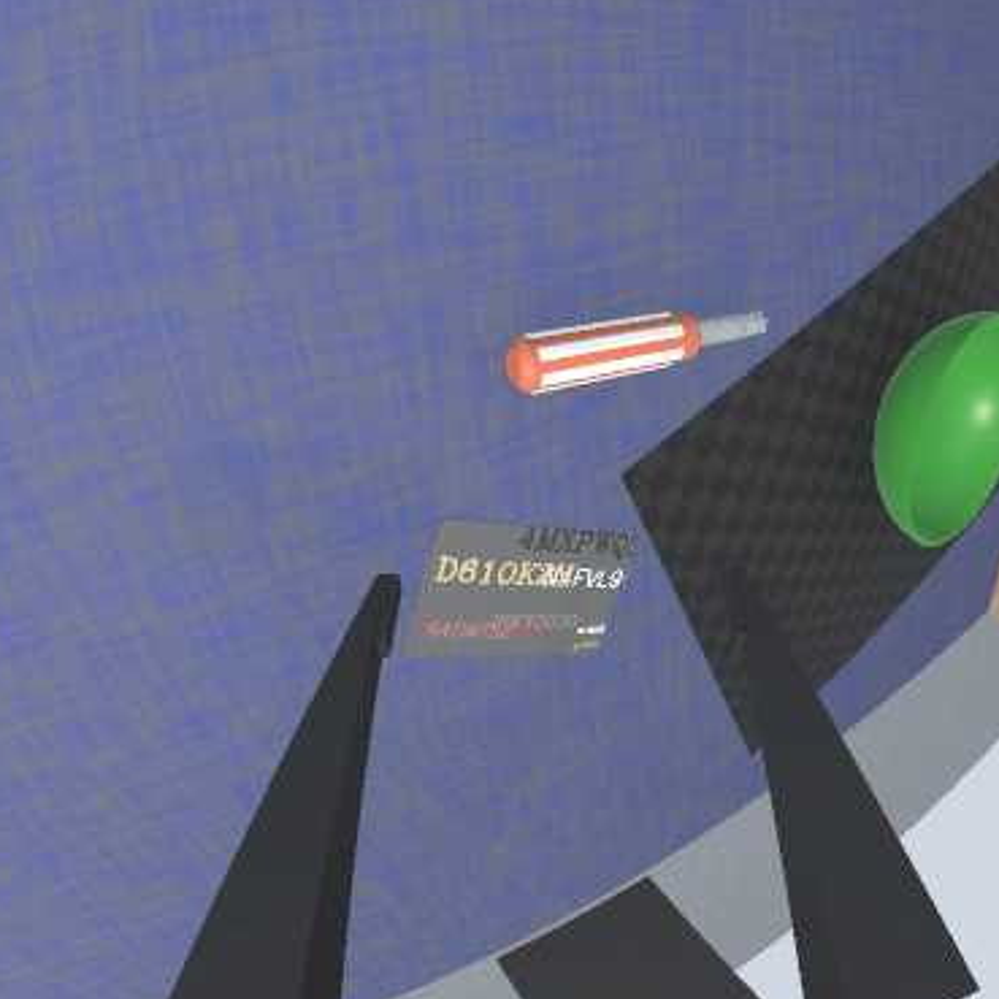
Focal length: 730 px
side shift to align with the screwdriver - right by 1.9 cm
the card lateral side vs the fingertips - left
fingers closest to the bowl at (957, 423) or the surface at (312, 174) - the surface at (312, 174)
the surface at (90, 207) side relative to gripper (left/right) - left
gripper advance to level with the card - 7.1 cm
